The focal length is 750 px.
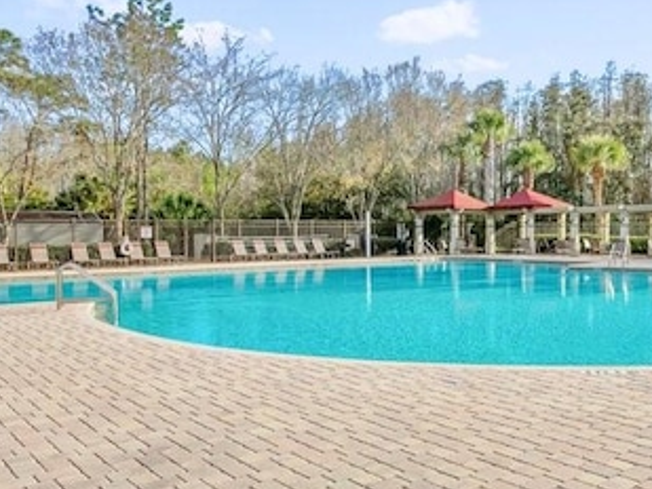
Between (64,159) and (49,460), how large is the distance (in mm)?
21101

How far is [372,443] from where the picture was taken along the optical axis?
3990 millimetres

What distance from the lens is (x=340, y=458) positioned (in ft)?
12.3

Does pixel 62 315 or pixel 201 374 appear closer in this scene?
pixel 201 374

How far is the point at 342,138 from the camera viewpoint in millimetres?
28583

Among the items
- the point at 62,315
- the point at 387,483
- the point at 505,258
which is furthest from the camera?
the point at 505,258

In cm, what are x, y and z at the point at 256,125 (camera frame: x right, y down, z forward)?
(-226, -408, 2654)

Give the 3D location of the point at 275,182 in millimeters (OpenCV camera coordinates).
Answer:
(-1723, -2272, 28196)

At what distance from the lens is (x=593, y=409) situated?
14.6 feet

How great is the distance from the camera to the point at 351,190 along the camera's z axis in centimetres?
2992

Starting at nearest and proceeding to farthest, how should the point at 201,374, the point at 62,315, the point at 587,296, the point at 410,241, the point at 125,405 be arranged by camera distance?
1. the point at 125,405
2. the point at 201,374
3. the point at 62,315
4. the point at 587,296
5. the point at 410,241

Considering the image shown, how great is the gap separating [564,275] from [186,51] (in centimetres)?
1371

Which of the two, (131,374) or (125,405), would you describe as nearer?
(125,405)

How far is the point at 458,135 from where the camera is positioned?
30.1 m

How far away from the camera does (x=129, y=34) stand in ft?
75.8

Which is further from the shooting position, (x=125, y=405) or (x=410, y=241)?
(x=410, y=241)

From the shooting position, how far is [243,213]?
1221 inches

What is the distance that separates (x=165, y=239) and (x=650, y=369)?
20.4 metres

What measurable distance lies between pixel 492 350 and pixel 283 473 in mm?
5404

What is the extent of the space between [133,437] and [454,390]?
206 centimetres

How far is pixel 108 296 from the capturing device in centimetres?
1503

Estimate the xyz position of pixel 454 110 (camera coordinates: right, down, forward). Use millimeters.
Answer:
(5565, -5740, 31840)

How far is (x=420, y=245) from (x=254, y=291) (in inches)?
432
